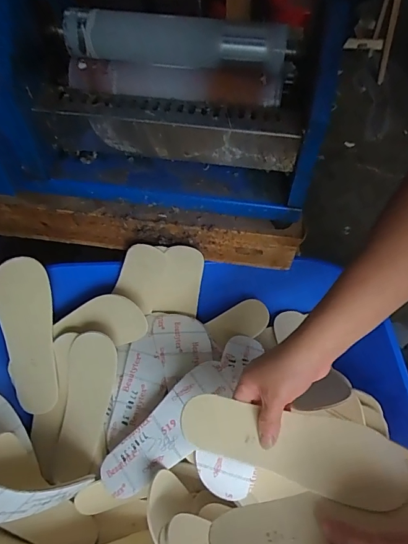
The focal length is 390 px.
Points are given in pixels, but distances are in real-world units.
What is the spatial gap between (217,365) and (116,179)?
29.1 cm

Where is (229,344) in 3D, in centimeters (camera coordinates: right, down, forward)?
(3.8, 10.9, 57.4)

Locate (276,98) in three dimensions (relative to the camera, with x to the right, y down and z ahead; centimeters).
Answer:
(8.8, -21.1, 49.1)

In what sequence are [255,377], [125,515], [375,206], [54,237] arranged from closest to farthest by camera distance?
[255,377] → [125,515] → [54,237] → [375,206]

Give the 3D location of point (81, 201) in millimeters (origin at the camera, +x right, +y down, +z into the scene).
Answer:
(-177, -101, 559)

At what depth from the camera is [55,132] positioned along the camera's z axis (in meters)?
0.49

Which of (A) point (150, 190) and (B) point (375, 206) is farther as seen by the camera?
(B) point (375, 206)

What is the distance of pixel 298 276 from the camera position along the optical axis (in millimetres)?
618

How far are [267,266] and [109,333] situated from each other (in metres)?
0.26

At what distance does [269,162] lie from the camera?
0.48m

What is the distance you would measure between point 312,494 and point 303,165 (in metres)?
0.36

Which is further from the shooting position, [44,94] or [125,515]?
[125,515]

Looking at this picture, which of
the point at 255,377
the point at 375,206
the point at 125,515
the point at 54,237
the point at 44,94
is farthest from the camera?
the point at 375,206

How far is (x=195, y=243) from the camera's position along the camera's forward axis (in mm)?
566

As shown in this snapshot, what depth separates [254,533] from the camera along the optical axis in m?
0.34

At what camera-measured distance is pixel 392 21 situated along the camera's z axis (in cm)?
192.9

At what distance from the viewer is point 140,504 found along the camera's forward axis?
541mm

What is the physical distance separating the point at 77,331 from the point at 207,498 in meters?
0.30

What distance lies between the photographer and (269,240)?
54.6 cm

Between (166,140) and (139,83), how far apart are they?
83 millimetres

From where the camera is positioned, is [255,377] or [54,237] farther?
[54,237]

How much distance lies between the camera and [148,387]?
53.8 centimetres

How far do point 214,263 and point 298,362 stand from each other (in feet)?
0.85
